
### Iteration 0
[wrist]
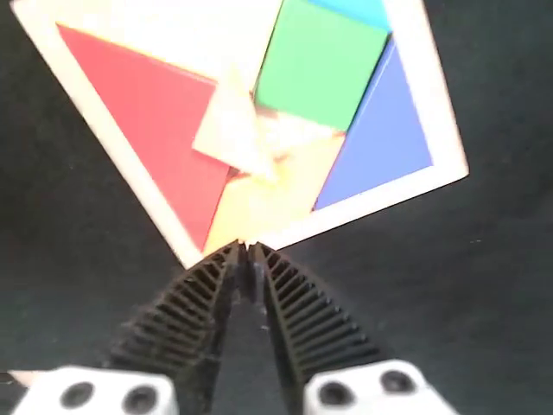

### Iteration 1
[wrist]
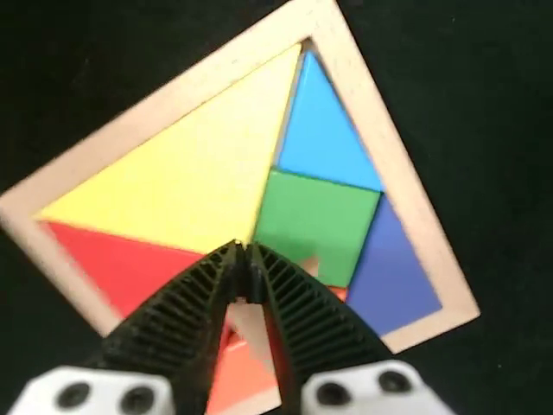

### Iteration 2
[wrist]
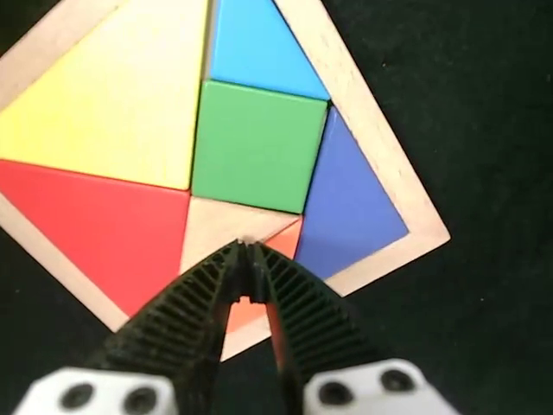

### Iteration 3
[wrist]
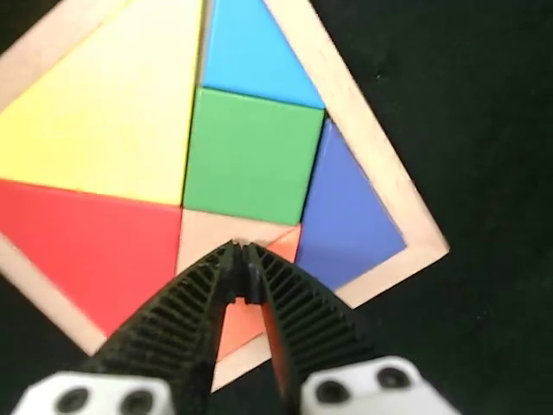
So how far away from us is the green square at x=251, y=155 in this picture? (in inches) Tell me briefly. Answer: Roughly 5 inches from the viewpoint.
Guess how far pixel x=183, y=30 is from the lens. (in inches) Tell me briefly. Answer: 4 inches from the camera.
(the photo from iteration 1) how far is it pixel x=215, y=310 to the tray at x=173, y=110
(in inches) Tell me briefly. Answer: About 2 inches.
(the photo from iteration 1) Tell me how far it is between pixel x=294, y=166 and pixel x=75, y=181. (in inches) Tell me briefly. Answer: It comes to 3 inches.
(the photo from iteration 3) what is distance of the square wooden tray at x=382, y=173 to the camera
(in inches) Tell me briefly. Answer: 5 inches from the camera.
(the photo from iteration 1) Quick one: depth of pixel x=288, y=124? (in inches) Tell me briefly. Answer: Around 5 inches.
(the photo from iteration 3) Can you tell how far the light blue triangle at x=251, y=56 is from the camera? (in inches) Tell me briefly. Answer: It's 4 inches away.
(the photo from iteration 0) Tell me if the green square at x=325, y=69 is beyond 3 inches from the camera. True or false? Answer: True.
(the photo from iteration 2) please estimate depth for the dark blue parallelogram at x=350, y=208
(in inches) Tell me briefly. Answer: Its depth is about 5 inches.
